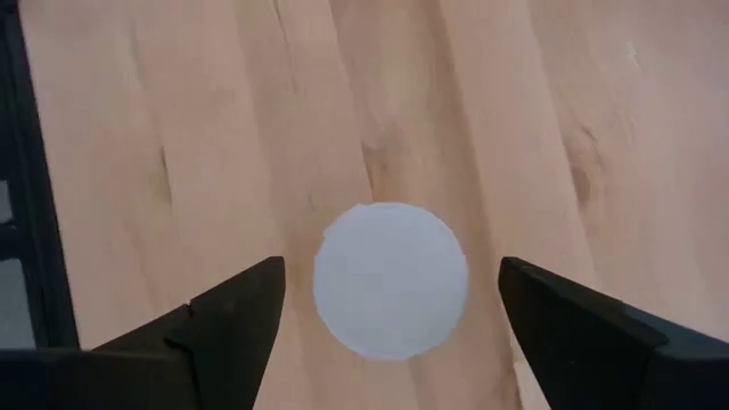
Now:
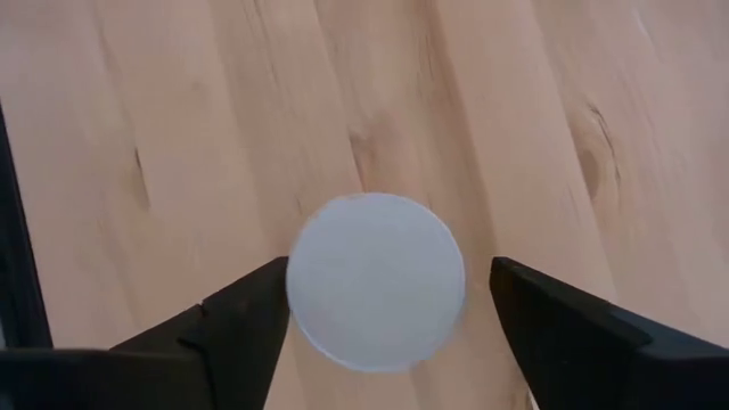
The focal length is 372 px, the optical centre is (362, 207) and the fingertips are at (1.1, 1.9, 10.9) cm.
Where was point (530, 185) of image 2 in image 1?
[526, 195]
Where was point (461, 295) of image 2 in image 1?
[464, 294]
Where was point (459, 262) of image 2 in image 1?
[466, 262]
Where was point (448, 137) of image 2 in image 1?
[453, 150]
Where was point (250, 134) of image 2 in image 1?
[268, 141]
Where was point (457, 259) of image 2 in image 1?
[464, 259]
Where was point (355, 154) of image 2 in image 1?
[367, 164]
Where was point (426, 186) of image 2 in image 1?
[432, 194]
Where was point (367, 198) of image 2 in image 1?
[386, 206]
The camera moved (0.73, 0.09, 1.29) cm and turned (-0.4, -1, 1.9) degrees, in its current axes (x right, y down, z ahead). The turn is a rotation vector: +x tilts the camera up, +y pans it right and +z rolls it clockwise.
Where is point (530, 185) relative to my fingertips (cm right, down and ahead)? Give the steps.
Match in image 1: (526, 195)
Lens distortion: small
Corrected for the turn = (526, 195) rotated by (0.4, 1, -1.9) degrees = (533, 187)
Shift in x = 533 - 530 = 3 px, too small to triangulate
Depth by eye ~ 15.7 cm
Right of the camera = (x - centre x) * depth / focal length = (530 - 362) * 15.7 / 372 = 7.1 cm
Down from the camera = (y - centre y) * depth / focal length = (185 - 207) * 15.7 / 372 = -0.9 cm
From the fingertips = (right, down, depth) - fingertips = (7.1, -0.9, 15.7) - (1.1, 1.9, 10.9) = (6.0, -2.8, 4.8) cm
Is that point where the fingertips would close? no
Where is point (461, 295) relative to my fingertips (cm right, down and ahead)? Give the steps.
Match in image 1: (464, 294)
Lens distortion: small
Corrected for the turn = (464, 294) rotated by (0.4, 1, -1.9) degrees = (474, 288)
Shift in x = 474 - 461 = 13 px
Pixels from centre = 474 - 362 = 112 px
Depth = (focal length * move right - pixels from centre * move ahead) / shift = (372 * 0.73 - 112 * 1.29) / 13 = (271.56 - 144.48) / 13 = 127.08 / 13 = 9.8 cm
Right of the camera = (x - centre x) * depth / focal length = (461 - 362) * 9.8 / 372 = 2.6 cm
Down from the camera = (y - centre y) * depth / focal length = (295 - 207) * 9.8 / 372 = 2.3 cm
From the fingertips = (right, down, depth) - fingertips = (2.6, 2.3, 9.8) - (1.1, 1.9, 10.9) = (1.5, 0.4, -1.1) cm
Is that point where the fingertips would close? yes
